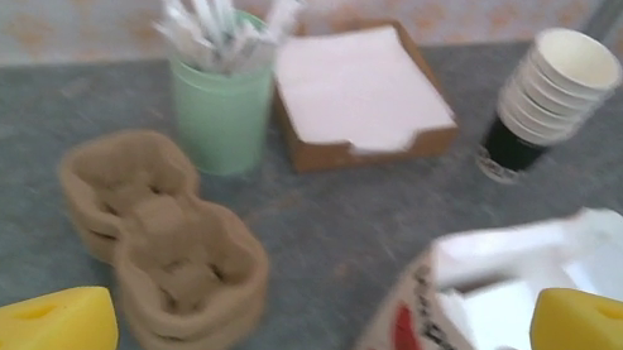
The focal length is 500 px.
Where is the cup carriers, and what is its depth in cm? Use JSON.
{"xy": [164, 240], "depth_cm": 41.1}
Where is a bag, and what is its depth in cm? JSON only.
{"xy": [461, 329], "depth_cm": 23.3}
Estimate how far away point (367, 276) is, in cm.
52.3
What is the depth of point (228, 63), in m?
0.444
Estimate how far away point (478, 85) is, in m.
0.757
